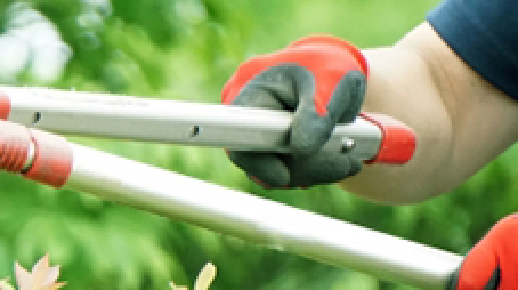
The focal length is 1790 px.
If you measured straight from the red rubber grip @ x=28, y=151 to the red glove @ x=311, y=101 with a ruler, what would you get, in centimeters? My estimate is 32.3cm.
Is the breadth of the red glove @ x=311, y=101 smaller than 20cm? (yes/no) Yes.
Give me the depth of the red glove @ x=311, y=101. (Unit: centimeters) Around 126.7cm.
